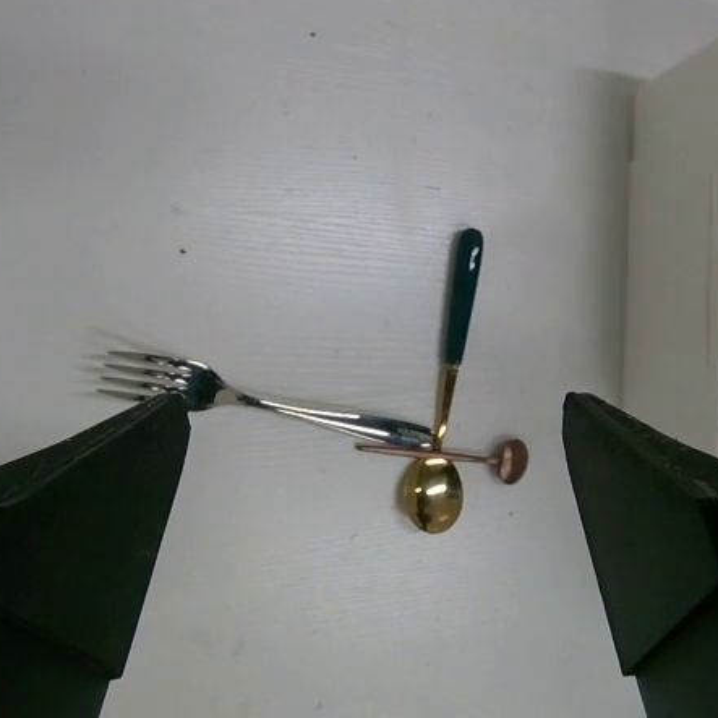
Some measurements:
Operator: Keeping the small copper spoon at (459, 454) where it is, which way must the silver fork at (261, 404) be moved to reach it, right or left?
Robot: right
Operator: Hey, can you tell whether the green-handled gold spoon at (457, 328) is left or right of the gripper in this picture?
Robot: right
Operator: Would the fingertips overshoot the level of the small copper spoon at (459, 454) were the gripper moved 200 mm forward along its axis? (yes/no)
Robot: yes
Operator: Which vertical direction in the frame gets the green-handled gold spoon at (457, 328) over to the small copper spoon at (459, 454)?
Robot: down
